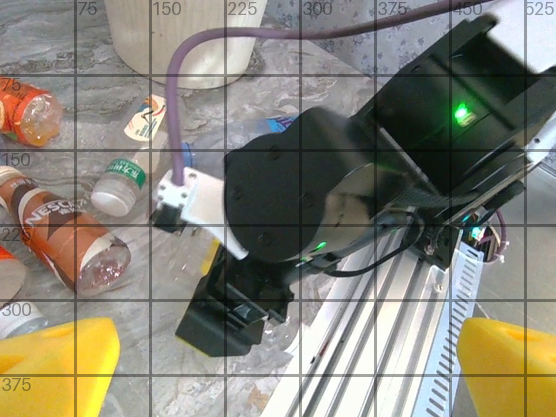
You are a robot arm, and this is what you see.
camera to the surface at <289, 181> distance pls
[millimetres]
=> 143 mm
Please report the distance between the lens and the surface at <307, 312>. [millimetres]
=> 372 mm
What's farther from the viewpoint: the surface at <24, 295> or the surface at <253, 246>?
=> The surface at <24, 295>
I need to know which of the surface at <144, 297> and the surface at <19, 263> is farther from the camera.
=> The surface at <144, 297>
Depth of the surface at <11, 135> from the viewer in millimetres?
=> 363 mm
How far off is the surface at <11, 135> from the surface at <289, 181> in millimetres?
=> 373 mm
